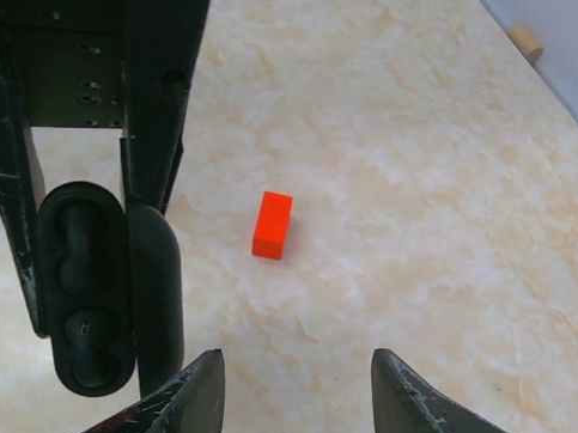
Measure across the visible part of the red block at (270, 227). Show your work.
Physical size ≈ 5.6 cm
Edge pixels: (265, 257), (278, 192)
Size in pixels = √((278 - 265)² + (257 - 192)²) = 66 px
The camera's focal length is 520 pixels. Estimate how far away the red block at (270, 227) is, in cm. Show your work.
Distance from the camera = focal length × physical size / size in pixels = 520 × 5.6 / 66 = 44.1 cm
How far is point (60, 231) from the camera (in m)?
0.143
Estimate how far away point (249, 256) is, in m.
0.429
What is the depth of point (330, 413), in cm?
37.5
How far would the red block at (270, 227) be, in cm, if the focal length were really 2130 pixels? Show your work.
Distance from the camera = focal length × physical size / size in pixels = 2130 × 5.6 / 66 = 180.7 cm
